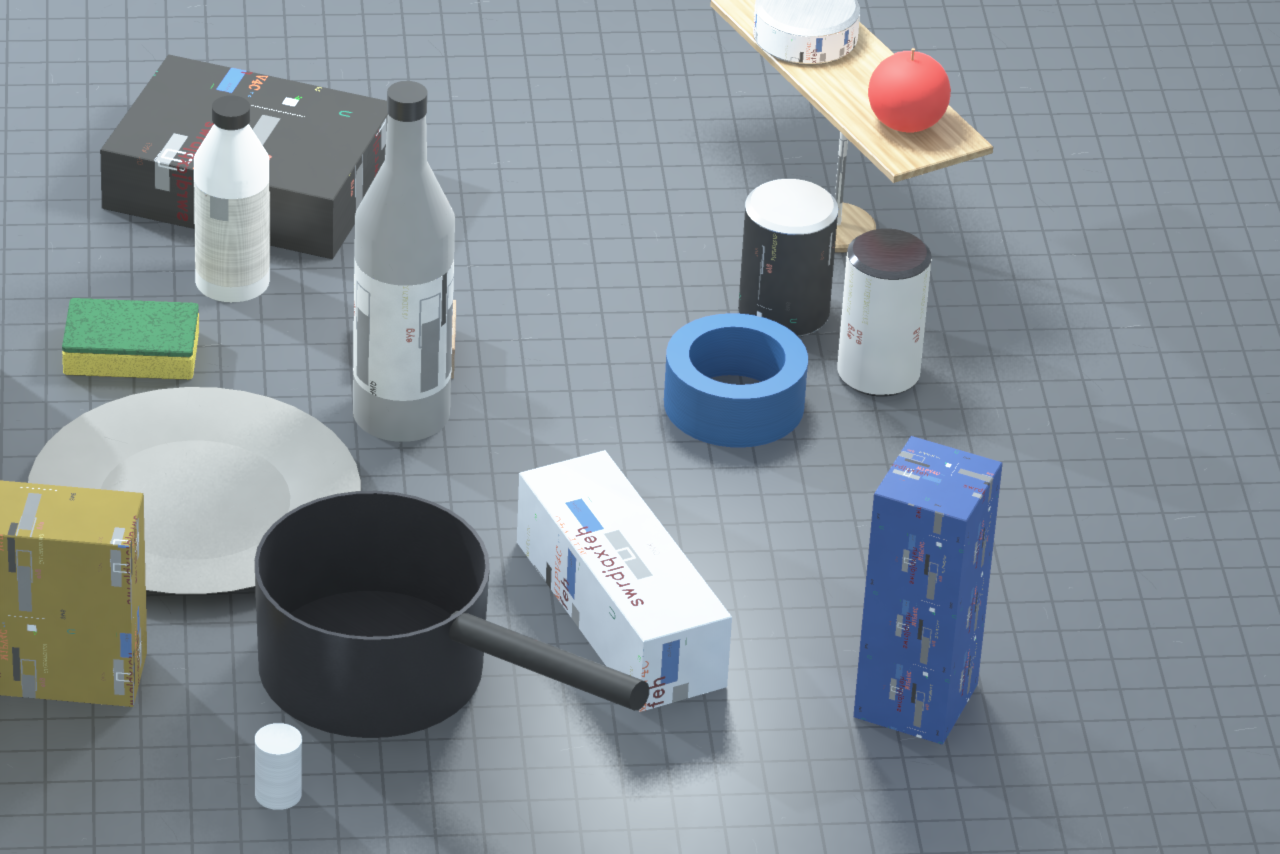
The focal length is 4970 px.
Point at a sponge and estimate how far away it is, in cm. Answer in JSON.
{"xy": [130, 338], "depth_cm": 390.5}
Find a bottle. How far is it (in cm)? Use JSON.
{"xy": [403, 284], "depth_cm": 377.0}
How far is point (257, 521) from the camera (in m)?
3.770
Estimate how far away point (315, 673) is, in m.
3.558
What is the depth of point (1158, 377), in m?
3.971
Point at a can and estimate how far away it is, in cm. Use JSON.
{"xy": [807, 29], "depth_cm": 399.7}
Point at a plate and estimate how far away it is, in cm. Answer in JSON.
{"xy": [201, 475], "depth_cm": 381.1}
